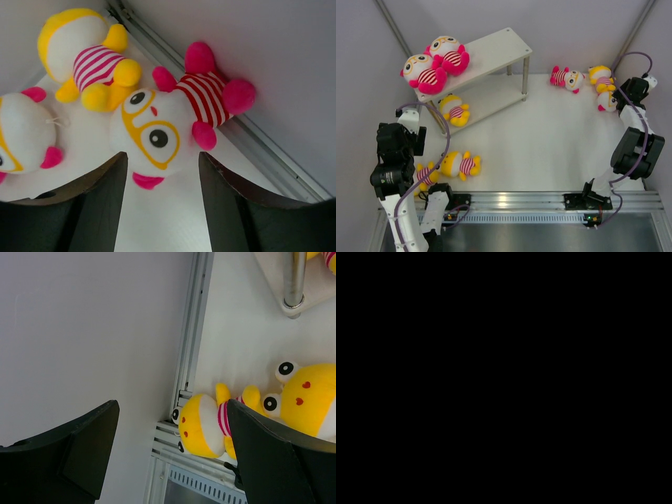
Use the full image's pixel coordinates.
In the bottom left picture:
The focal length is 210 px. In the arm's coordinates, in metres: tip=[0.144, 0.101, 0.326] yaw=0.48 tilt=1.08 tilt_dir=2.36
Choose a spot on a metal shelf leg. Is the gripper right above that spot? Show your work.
Metal shelf leg: at (294, 278)
Spot straight below the gripper: (250, 403)
Gap right in the image ≈ 0.088 m
Gap up in the image ≈ 0.157 m
Image right, in the arm's axes = (cos(yaw), sin(yaw)) = (cos(0.48), sin(0.48)) = (0.887, 0.462)
Image up, in the arm's axes = (-sin(yaw), cos(yaw)) = (-0.462, 0.887)
Move = gap right × image right + gap up × image up = 0.088 × (0.887, 0.462) + 0.157 × (-0.462, 0.887) = (0.006, 0.180) m
New position = tip + move = (0.144, 0.101) + (0.006, 0.180) = (0.150, 0.281) m
Length of the move = √(0.006² + 0.180²) = 0.180 m
Lined up (within 0.02 m)? 0.180 ≥ 0.02, so no
